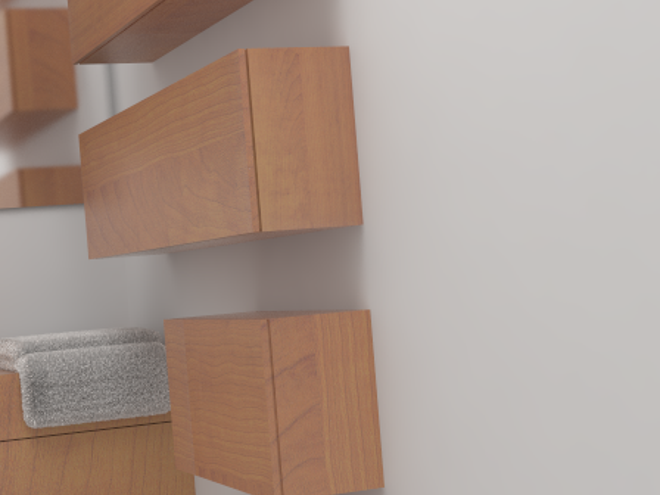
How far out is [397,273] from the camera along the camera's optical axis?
5.67 feet

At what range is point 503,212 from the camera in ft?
4.91

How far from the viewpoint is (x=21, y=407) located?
2393mm

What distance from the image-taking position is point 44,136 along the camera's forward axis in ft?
9.15

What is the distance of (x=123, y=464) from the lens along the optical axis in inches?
97.3

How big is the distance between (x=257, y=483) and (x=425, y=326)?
33 cm

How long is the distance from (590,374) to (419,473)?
40cm

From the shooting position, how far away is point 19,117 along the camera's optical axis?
9.08 ft

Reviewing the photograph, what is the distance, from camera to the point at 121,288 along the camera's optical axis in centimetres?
286

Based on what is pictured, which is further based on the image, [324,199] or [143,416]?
[143,416]

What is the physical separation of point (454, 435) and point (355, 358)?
22 centimetres

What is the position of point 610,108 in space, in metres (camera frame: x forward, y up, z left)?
(1.32, 0.13, -0.27)

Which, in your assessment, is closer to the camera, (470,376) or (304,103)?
(470,376)

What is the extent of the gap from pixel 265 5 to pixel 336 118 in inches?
13.7

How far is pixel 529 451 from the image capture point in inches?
58.3

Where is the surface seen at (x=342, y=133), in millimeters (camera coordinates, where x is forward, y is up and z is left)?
(1801, 155, -16)

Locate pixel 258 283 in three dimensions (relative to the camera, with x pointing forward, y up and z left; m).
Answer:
(2.16, -0.06, 0.12)

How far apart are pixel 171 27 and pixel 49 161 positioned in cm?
66

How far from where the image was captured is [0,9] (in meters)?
2.76

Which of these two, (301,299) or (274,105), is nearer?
(274,105)

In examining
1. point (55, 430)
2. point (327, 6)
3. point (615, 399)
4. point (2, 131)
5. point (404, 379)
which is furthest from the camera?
point (2, 131)

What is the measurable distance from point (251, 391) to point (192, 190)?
339 millimetres

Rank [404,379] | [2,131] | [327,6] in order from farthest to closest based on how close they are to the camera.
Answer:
[2,131] > [327,6] > [404,379]
